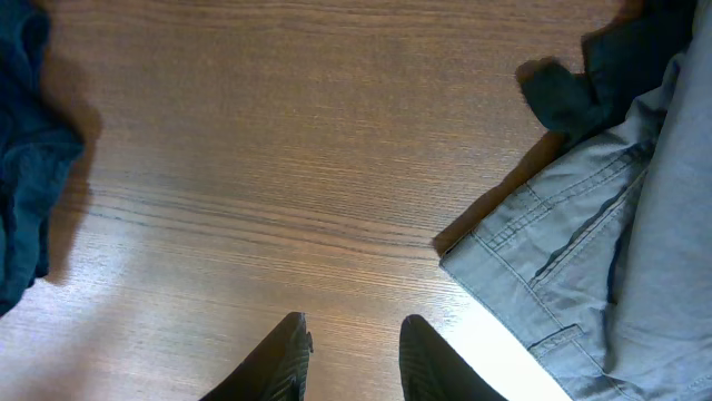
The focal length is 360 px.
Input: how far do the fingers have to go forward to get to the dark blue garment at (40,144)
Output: I'd say 0.210 meters.
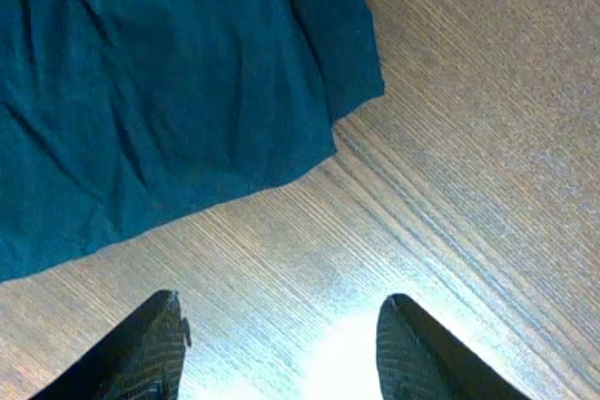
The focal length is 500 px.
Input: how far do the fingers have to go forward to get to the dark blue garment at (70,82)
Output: I'd say 0.199 meters.
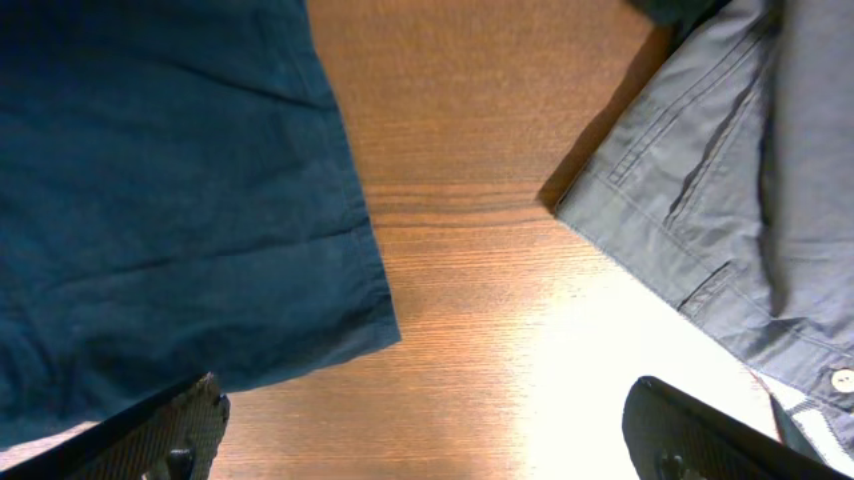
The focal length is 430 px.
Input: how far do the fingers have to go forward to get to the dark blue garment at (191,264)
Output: I'd say 0.188 meters.
